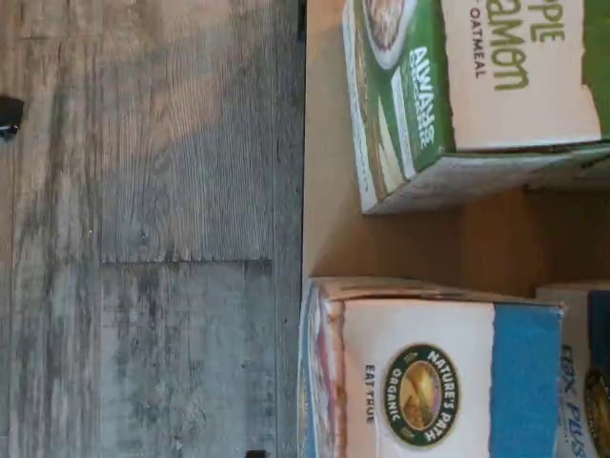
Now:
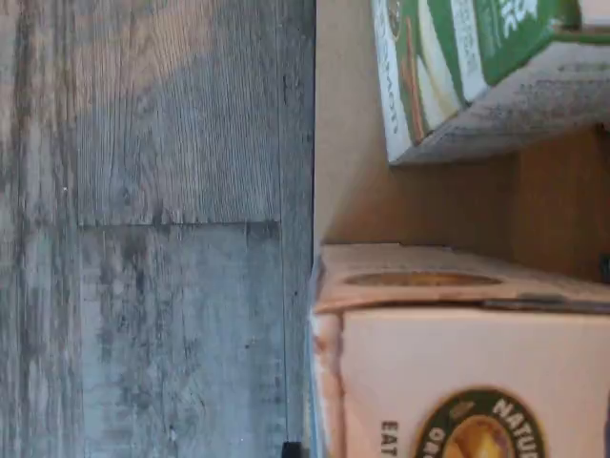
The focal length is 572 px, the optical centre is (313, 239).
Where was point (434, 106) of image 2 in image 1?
[389, 177]
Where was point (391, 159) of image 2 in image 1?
[364, 210]
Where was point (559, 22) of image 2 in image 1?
[443, 148]
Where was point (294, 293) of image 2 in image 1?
[284, 320]
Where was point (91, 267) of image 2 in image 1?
[111, 298]
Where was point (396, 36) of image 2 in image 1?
[365, 125]
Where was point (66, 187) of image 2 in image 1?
[91, 230]
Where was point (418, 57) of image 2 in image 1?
[379, 144]
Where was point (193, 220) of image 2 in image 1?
[199, 258]
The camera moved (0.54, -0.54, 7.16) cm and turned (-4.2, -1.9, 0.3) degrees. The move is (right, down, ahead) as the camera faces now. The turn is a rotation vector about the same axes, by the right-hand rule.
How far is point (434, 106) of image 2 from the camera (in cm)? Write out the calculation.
Same point in image 1: (389, 177)
Lens distortion: small
Without the rotation = (389, 177) rotated by (4.2, 1.9, -0.3) degrees = (409, 133)
Shift in y = 133 - 106 = 27 px
Pixels from centre = 133 - 239 = -106 px
Depth = (focal length · move down - pixels from centre · move ahead) / shift = (572 · (-0.54) - (-106) · 7.16) / 27 = (-308.88 - (-758.96)) / 27 = 450.08 / 27 = 16.7 cm
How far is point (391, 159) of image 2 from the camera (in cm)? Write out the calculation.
Same point in image 1: (364, 210)
Lens distortion: small
Without the rotation = (364, 210) rotated by (4.2, 1.9, -0.3) degrees = (383, 167)
Shift in x = 383 - 391 = -8 px, too small to triangulate
Depth by eye ≈ 27.1 cm
